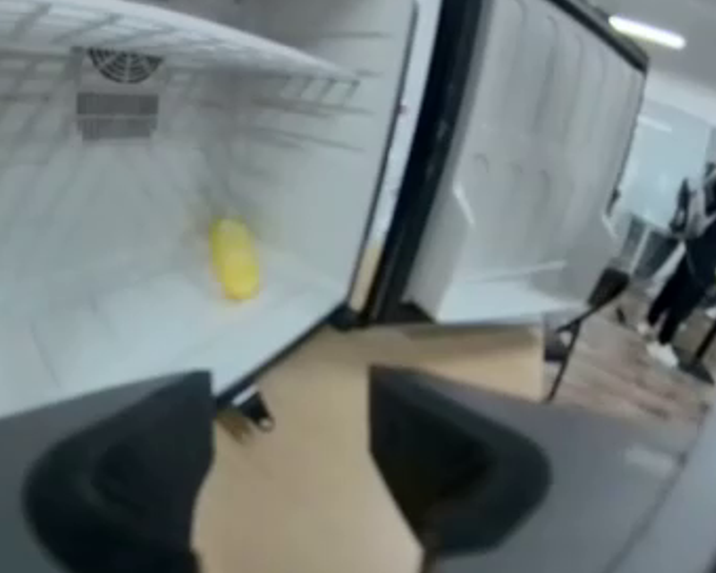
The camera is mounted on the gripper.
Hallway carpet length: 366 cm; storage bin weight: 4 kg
- quick q: the point at (300, 418) under 0.5 metres from the cam? (yes/no)
- Yes
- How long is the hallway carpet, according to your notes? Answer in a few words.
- 366 cm
- Say the depth of the point at (378, 401). (Unit: metres)
- 0.10 metres, roughly.
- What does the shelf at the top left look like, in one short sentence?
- It is a white wire rack with evenly spaced bars.
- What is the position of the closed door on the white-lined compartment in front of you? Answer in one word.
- Open
- depth from camera for the corn at (234, 262)
(Unit: metres)
- The depth is 0.32 metres.
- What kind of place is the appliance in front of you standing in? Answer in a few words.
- An indoor room
